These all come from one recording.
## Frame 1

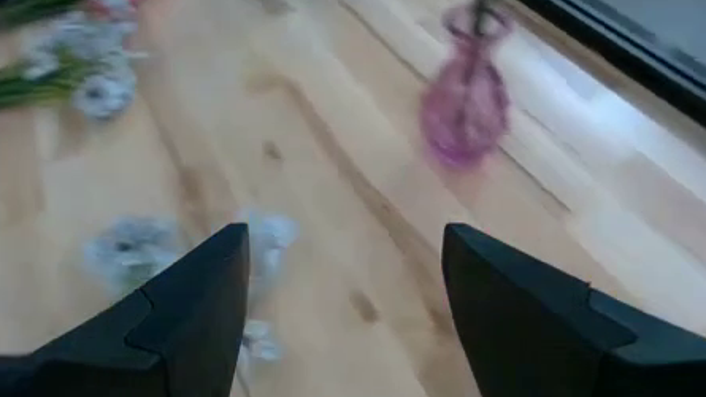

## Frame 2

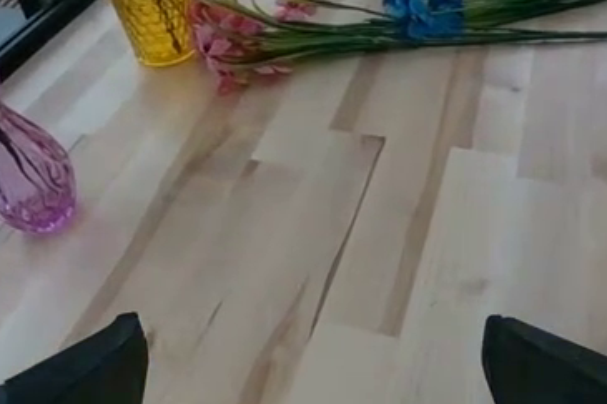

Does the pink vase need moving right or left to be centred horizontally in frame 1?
left
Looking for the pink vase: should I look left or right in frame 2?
left
